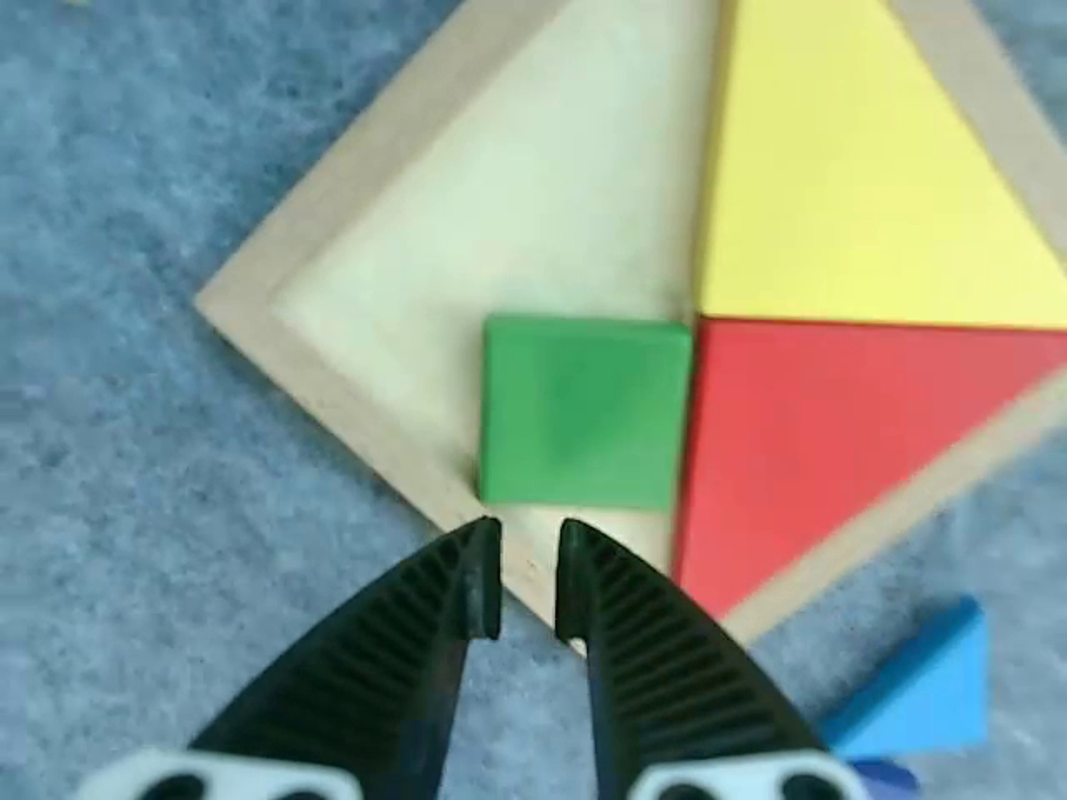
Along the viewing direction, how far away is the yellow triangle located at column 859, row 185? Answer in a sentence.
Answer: The yellow triangle located at column 859, row 185 sits 0.123 metres from the camera.
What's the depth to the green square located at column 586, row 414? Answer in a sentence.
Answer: The green square located at column 586, row 414 appears at a camera distance of 0.137 metres.
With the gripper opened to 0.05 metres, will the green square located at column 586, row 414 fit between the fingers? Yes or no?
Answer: yes
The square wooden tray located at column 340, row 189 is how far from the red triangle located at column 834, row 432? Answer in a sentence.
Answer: The distance from the red triangle located at column 834, row 432 to the square wooden tray located at column 340, row 189 is 0.098 metres.
